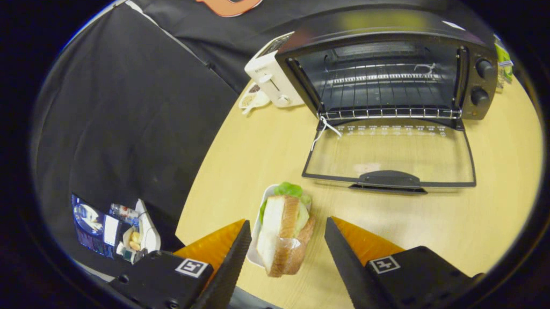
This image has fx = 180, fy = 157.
The camera's distance to the spot at pixel 171,149 comes out to 82.8 cm.
Between the spot at pixel 290,142 and the spot at pixel 313,43, the object deeper in the scene is the spot at pixel 290,142.
The spot at pixel 408,225 sits 18.5 cm from the camera.
Along the optical axis, the spot at pixel 211,96 is offset behind the spot at pixel 232,190 by 50.2 cm.
